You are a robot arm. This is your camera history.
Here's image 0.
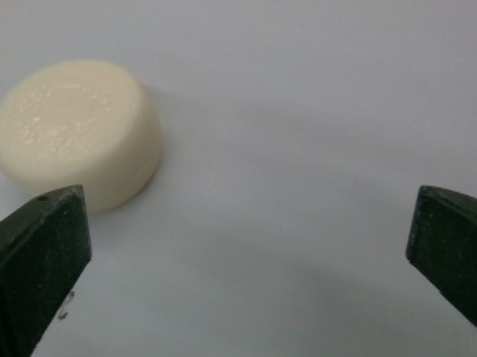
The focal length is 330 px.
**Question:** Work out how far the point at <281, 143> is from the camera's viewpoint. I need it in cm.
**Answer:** Around 15.4 cm

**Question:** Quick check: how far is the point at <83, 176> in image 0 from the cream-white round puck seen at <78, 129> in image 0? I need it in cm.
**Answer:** Around 1.8 cm

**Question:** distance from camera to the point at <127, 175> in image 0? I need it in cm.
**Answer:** Around 12.4 cm

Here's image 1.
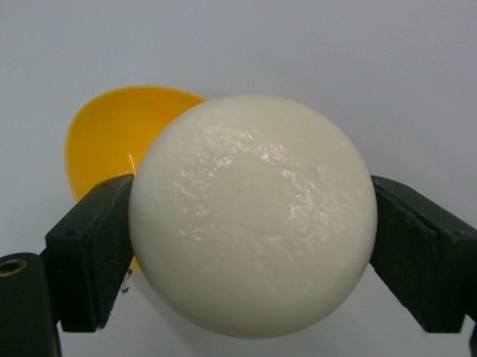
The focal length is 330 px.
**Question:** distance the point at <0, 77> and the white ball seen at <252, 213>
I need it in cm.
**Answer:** Around 25.3 cm

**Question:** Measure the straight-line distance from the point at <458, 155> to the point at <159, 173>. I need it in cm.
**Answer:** Around 17.7 cm

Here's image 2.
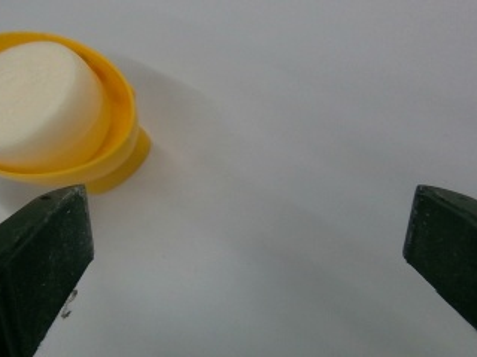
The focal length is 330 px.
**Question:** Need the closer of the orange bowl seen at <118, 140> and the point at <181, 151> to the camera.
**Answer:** The orange bowl seen at <118, 140>

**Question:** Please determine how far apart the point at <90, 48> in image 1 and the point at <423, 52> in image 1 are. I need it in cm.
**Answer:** Around 22.8 cm

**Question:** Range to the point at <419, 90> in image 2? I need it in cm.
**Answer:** Around 18.6 cm

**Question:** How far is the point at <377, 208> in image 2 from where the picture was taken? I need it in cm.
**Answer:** Around 16.2 cm

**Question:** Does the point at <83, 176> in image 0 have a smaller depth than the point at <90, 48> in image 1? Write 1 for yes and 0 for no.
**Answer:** 1

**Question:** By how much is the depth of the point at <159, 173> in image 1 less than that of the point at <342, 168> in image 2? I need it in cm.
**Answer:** 9.3 cm

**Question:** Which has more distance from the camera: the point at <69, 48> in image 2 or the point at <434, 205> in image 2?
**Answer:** The point at <69, 48> in image 2

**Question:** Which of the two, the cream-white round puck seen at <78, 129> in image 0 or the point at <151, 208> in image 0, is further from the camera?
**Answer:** The point at <151, 208> in image 0

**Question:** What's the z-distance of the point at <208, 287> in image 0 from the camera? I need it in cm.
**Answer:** Around 12.4 cm

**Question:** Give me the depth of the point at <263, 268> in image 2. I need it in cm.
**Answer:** Around 15.7 cm

